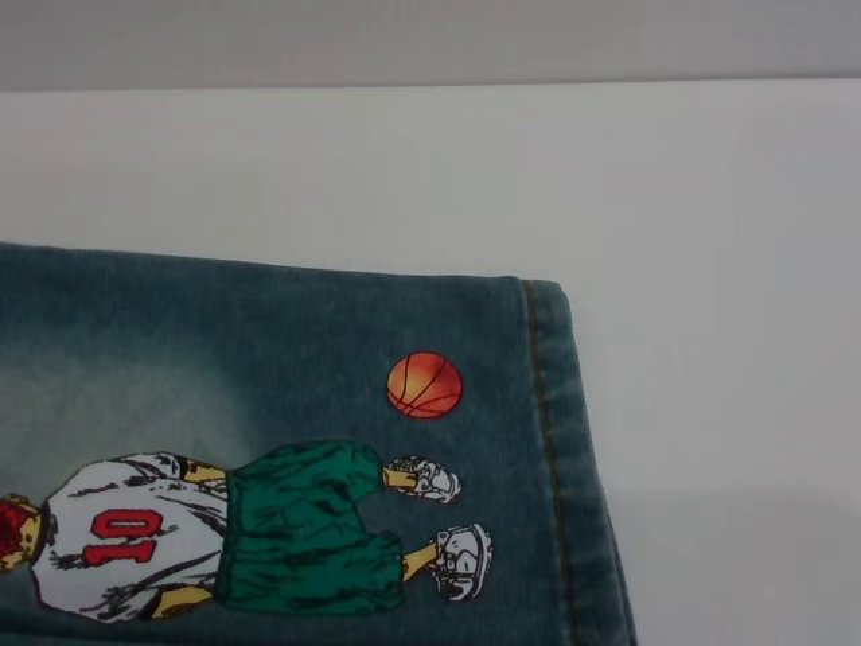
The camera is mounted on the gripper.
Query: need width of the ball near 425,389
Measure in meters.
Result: 0.027m.
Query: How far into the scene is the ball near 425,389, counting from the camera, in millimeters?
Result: 291mm.
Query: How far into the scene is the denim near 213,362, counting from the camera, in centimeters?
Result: 29.4cm.
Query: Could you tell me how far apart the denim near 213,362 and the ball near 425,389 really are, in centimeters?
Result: 7.7cm.
